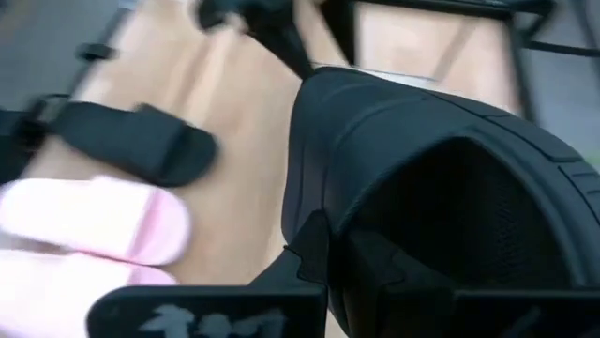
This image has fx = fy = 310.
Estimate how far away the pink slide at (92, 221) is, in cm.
37.1
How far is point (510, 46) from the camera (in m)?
0.555
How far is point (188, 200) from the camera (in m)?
0.419
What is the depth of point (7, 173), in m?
0.427
